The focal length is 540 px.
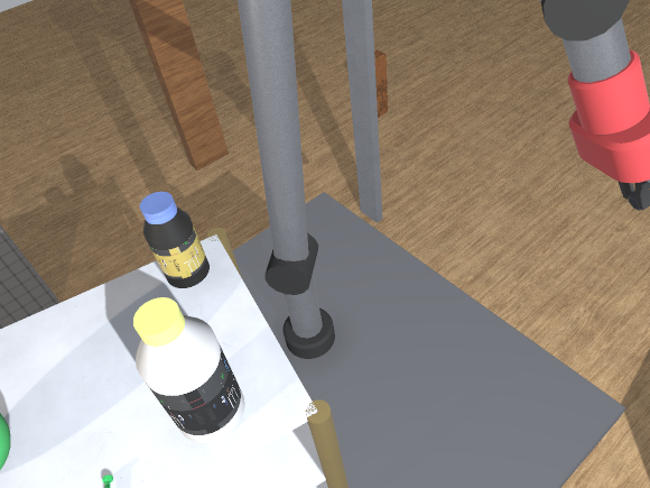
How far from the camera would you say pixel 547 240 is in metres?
2.039

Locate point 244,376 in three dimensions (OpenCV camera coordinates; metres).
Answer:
(-0.069, 0.114, 0.468)

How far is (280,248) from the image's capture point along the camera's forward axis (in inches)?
25.00

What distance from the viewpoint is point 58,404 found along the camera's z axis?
0.471 metres

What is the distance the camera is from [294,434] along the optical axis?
1.857 feet

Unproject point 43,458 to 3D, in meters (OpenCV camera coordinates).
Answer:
(-0.227, 0.172, 0.439)

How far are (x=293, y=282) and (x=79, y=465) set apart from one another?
307 millimetres

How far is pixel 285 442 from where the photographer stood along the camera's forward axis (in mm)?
561

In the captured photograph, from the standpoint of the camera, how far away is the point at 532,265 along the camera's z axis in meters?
1.967

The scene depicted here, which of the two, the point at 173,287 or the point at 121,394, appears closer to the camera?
the point at 121,394

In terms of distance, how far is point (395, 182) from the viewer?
93.05 inches

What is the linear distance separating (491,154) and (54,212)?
6.562 ft

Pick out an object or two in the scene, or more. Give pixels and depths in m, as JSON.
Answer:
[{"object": "bottle", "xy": [187, 371], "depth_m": 0.364}]

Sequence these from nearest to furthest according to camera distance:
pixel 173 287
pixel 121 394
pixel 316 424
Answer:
pixel 316 424, pixel 121 394, pixel 173 287

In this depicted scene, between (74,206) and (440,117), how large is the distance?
1.785 meters

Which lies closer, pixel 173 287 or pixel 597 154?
pixel 597 154

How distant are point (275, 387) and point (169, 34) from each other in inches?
79.25

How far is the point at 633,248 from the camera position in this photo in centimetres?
196.6
